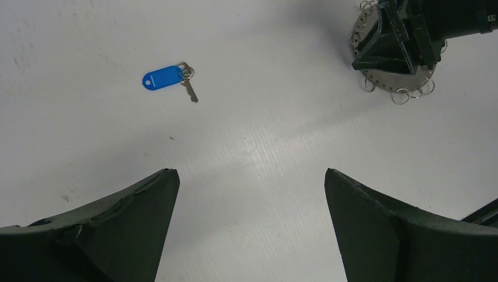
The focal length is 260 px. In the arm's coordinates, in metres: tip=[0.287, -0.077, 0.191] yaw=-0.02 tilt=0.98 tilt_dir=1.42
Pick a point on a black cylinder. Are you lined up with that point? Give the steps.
Black cylinder: pixel (460, 17)
Where the gripper would land if lowered straight down: (225, 170)
Gap right in the picture ~ 0.194 m
Gap up in the picture ~ 0.137 m
Picture right, in the arm's axes = (cos(yaw), sin(yaw)) = (cos(-0.02), sin(-0.02)) = (1.000, -0.020)
Picture up, in the arm's axes = (-sin(yaw), cos(yaw)) = (0.020, 1.000)
Move = gap right * picture right + gap up * picture up = 0.194 * (1.000, -0.020) + 0.137 * (0.020, 1.000) = (0.197, 0.133) m
New position = tip + move = (0.287, -0.077) + (0.197, 0.133) = (0.484, 0.056) m
Length of the move = sqrt(0.197**2 + 0.133**2) = 0.238 m
Lined up (within 0.02 m)? 0.238 >= 0.02, so no
